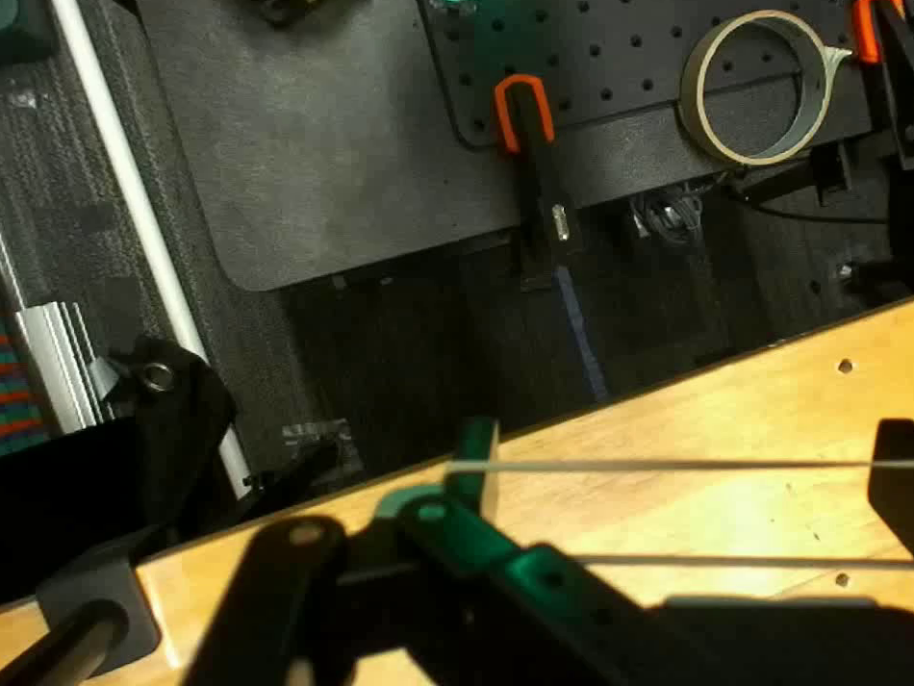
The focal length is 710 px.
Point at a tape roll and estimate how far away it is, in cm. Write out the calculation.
Location: (696, 89)
Edges: (688, 57), (824, 114)
Size in the image = sqrt((824 - 688)^2 + (114 - 57)^2) = 147 px
Physical size: about 9.1 cm
Distance = focal length * physical size / size in the image = 710 * 9.1 / 147 = 44.0 cm
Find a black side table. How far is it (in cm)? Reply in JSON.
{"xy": [320, 166], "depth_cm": 40.2}
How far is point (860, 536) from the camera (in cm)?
43.6
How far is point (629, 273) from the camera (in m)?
1.215
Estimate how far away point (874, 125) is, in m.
0.451
